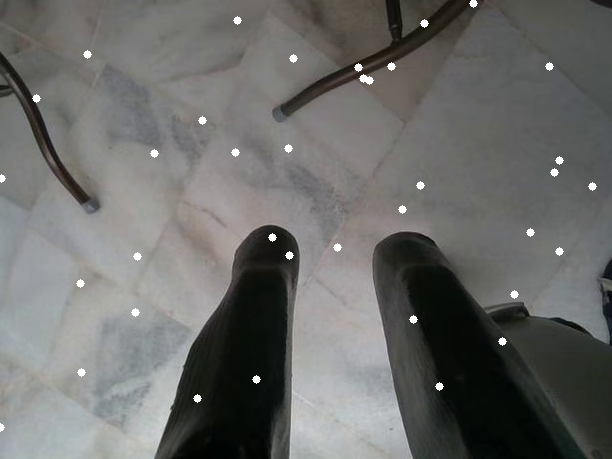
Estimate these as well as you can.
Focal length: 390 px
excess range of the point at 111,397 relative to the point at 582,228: 14.7 centimetres
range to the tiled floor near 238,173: 68.9 centimetres
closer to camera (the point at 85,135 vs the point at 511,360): The point at 511,360
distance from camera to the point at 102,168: 73.8 centimetres
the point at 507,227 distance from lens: 60.5 centimetres
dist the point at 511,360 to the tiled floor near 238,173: 65.8 centimetres
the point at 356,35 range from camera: 64.7 centimetres
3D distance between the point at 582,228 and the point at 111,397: 86.1 centimetres
